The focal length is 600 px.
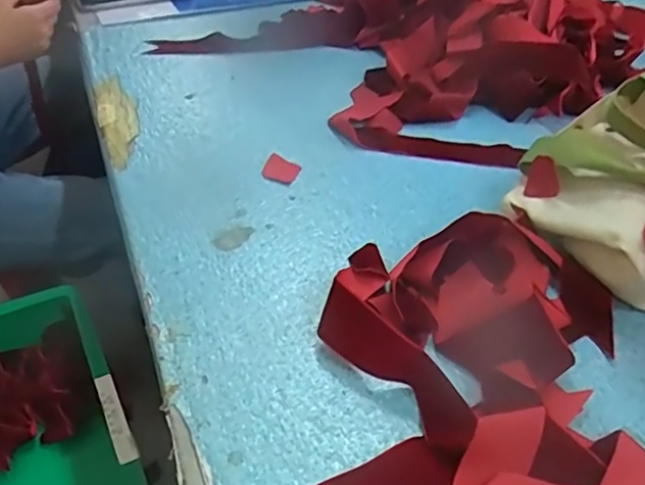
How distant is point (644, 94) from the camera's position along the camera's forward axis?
1.727 ft

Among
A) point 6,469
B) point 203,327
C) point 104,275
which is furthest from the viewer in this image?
point 104,275

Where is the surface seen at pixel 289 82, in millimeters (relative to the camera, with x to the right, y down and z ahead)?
(-38, -187, 709)

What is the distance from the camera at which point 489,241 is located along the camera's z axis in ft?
1.525

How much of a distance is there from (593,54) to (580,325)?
41.3 centimetres

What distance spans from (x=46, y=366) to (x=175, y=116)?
30.5cm

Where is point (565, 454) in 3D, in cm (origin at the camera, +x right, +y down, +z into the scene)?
(14.2, 12.4, 34.2)

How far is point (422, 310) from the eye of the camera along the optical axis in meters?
0.432

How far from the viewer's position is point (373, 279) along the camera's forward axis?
1.479ft

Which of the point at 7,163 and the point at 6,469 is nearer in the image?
the point at 6,469

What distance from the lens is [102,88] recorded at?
681mm

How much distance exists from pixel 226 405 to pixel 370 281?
0.143 metres

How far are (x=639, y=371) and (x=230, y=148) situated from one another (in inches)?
16.27

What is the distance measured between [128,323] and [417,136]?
837 millimetres

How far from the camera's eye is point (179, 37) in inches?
32.09

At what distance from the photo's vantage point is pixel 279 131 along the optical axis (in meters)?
0.628

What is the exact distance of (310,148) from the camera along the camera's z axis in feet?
1.999

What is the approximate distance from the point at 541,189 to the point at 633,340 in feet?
0.451

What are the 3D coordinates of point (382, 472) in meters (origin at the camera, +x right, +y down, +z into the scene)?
(0.035, 0.134, 0.343)

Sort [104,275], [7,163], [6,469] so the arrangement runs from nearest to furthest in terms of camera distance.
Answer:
[6,469], [7,163], [104,275]

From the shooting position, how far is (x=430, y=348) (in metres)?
0.415

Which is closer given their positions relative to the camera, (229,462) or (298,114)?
(229,462)

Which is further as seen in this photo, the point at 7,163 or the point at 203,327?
the point at 7,163
